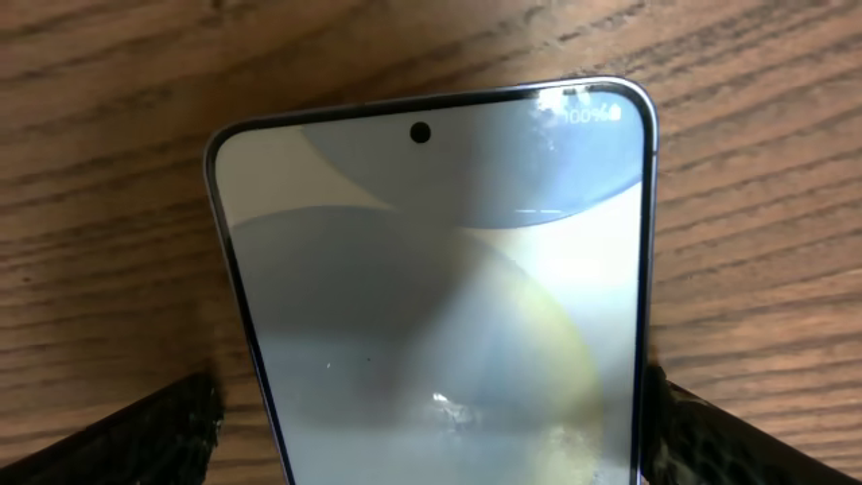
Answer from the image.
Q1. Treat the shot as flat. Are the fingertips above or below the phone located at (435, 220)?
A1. Below.

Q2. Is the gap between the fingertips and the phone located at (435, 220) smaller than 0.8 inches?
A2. No.

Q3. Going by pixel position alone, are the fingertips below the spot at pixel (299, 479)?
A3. No.

